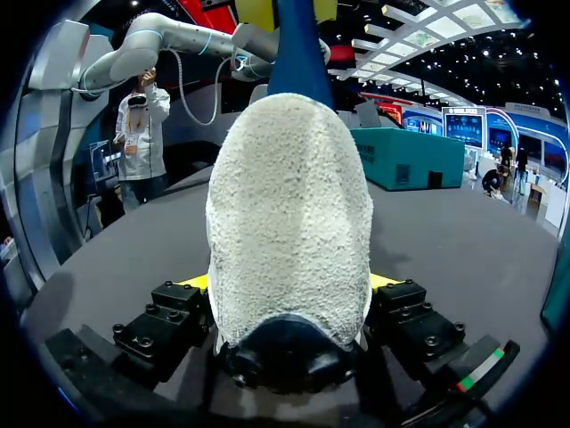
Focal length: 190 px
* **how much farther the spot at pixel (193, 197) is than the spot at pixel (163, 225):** 14.3 centimeters.
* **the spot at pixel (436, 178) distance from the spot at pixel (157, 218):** 64.6 centimeters.
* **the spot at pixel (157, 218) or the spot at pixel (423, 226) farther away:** The spot at pixel (157, 218).
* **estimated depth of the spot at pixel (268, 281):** 5.0 centimeters.
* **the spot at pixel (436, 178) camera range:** 37.5 centimeters.
